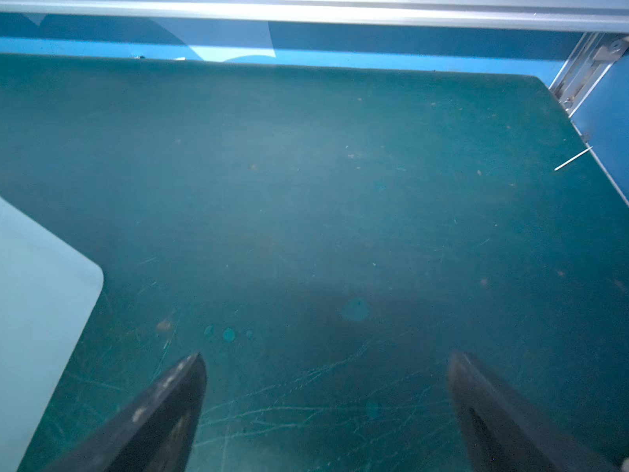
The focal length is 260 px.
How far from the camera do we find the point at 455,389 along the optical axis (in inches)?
3.57

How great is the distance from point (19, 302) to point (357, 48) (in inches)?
16.53

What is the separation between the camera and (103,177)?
264mm

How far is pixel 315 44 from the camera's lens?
36.7 centimetres

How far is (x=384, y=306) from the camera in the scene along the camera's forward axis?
0.616ft

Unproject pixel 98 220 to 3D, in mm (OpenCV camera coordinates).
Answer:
(-187, -13, 235)

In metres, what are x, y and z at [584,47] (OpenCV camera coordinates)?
(0.346, -0.225, 0.318)

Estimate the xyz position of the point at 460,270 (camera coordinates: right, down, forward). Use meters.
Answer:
(0.113, 0.024, 0.201)

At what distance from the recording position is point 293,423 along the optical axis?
15.5 cm

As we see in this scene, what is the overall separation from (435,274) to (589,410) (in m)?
0.108

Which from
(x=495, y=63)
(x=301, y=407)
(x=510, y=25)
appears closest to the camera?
(x=301, y=407)

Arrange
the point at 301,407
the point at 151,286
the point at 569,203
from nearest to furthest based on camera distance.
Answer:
the point at 301,407
the point at 151,286
the point at 569,203

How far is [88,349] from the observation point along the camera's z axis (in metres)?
0.179

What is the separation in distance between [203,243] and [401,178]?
188mm

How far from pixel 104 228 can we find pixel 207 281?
0.110 m

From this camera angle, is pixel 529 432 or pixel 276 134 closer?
pixel 529 432

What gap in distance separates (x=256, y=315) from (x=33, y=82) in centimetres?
45.9

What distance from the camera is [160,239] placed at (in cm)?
22.4

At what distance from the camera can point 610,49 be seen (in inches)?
11.65

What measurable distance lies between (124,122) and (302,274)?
28.5cm

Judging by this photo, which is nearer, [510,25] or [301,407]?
[301,407]

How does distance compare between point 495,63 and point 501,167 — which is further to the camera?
point 495,63

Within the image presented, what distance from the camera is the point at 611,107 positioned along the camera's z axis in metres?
0.300
